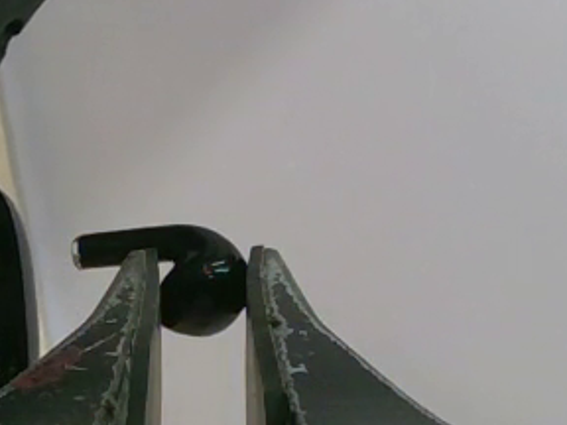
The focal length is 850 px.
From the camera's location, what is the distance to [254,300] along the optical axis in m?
0.12

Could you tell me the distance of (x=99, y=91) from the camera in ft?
2.52

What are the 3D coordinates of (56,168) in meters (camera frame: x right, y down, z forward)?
(-0.209, -0.041, 0.771)

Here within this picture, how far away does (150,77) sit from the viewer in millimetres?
750

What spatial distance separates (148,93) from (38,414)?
68.5 cm

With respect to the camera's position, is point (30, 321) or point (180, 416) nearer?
point (30, 321)

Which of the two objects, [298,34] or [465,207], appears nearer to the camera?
[465,207]

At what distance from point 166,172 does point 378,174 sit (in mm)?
188

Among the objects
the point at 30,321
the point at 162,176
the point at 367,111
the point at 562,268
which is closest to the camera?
the point at 30,321

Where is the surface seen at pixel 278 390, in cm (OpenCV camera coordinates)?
(-0.1, 1.8, 9.0)

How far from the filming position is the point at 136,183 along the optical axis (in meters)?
0.74

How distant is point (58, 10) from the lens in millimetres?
799

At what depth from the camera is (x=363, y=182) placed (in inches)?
26.04

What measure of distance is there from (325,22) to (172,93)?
149 mm

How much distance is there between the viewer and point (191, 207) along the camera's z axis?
2.340 ft

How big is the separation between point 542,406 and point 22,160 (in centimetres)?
49.3

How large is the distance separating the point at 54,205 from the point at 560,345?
44.1cm

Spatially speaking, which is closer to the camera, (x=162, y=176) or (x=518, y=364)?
(x=518, y=364)

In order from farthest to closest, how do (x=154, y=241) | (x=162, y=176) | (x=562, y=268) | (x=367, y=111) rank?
(x=162, y=176)
(x=367, y=111)
(x=562, y=268)
(x=154, y=241)

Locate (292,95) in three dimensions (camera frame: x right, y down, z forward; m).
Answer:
(0.006, -0.096, 0.695)

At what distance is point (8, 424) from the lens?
0.251 feet

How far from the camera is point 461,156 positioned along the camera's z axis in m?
0.64

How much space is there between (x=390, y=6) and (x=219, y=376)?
0.32 meters
